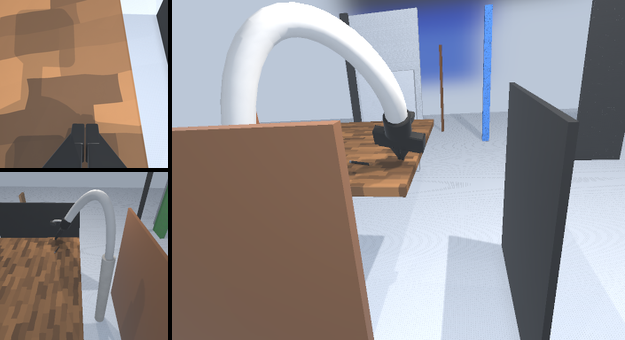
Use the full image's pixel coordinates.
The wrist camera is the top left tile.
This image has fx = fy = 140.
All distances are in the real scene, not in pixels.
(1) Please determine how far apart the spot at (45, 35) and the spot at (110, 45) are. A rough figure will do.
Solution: Straight line: 3 inches.
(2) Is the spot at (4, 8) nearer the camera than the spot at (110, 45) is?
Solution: no
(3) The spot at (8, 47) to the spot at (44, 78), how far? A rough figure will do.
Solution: Estimated: 2 inches.
